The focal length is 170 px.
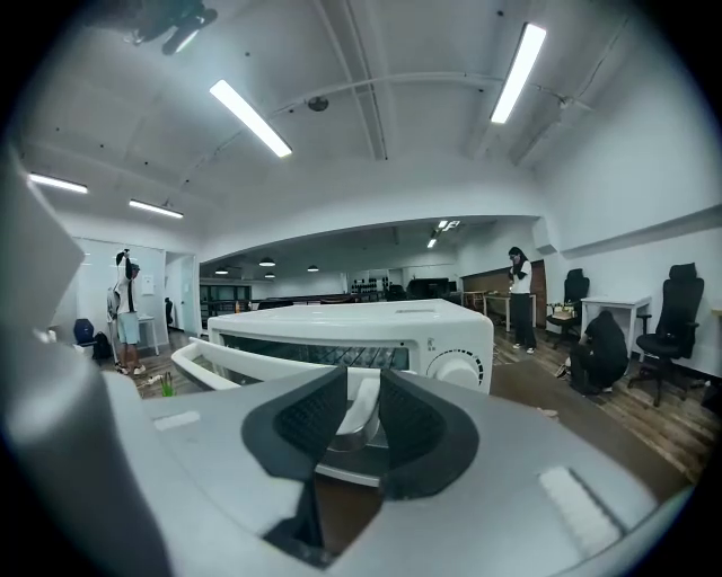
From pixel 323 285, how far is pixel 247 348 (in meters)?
4.42

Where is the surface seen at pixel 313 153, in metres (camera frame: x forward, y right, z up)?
(2.348, -0.832, 2.202)

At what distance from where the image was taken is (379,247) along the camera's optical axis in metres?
4.39

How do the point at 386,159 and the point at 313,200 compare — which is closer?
the point at 386,159

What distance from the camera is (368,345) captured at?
16.7cm

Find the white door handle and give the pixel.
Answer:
(358,408)

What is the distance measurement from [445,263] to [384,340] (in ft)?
15.15

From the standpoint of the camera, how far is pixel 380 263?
4.43m

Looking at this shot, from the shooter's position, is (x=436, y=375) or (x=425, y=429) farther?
(x=436, y=375)

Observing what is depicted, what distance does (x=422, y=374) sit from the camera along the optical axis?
0.479 feet

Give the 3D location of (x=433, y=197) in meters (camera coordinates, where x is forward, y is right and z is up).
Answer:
(2.417, 1.126, 1.408)

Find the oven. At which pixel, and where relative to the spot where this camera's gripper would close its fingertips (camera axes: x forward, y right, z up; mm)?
(372, 327), offset (55, 16, 13)

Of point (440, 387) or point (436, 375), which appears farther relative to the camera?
point (436, 375)

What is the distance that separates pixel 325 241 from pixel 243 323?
181.83 inches

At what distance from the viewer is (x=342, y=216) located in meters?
2.75

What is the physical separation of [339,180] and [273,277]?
3.44m

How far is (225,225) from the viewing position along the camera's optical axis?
11.094 feet

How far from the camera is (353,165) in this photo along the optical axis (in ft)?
8.57

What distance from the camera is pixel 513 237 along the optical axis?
264.5 cm
